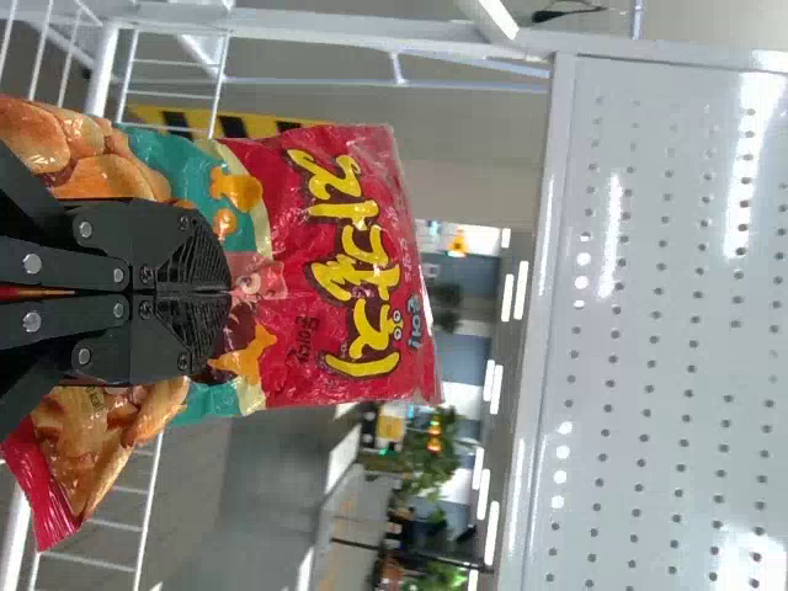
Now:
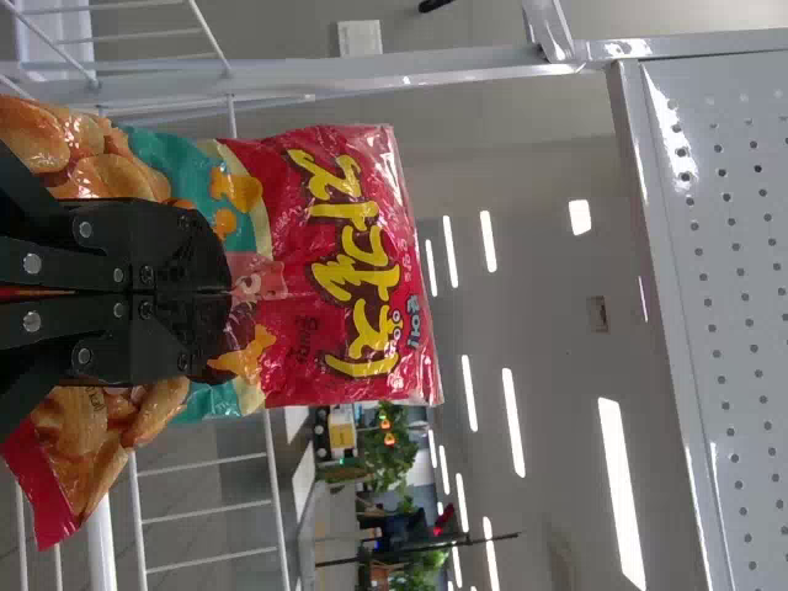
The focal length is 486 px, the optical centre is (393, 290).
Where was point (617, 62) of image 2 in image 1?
[556, 53]
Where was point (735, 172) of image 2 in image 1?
[645, 173]
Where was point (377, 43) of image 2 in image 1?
hidden
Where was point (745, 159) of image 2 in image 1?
[659, 163]
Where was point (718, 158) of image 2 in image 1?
[631, 156]
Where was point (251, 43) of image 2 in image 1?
hidden
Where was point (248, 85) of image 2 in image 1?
[240, 24]
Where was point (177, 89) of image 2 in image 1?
[189, 19]
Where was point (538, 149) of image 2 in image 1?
hidden
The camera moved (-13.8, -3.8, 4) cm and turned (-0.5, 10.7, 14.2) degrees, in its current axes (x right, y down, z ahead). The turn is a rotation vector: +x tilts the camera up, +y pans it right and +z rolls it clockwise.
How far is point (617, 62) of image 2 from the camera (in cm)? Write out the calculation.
In image 1: (556, 53)
Lens distortion: small
Corrected for the turn = (556, 53) rotated by (0.5, -10.7, -14.2) degrees = (401, 35)
Shift in x = 401 - 617 = -216 px
Pixels from centre = 401 - 393 = 8 px
Depth = (focal length × move right - pixels from centre × move ahead) / shift = (486 × (-13.8) - 8 × 4) / (-216) = (-6706.8 - 32) / (-216) = -6738.8 / (-216) = 31.2 cm
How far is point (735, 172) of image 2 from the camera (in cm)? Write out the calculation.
In image 1: (645, 173)
Lens distortion: small
Corrected for the turn = (645, 173) rotated by (0.5, -10.7, -14.2) degrees = (507, 133)
Shift in x = 507 - 735 = -228 px
Pixels from centre = 507 - 393 = 114 px
Depth = (focal length × move right - pixels from centre × move ahead) / shift = (486 × (-13.8) - 114 × 4) / (-228) = (-6706.8 - 456) / (-228) = -7162.8 / (-228) = 31.4 cm
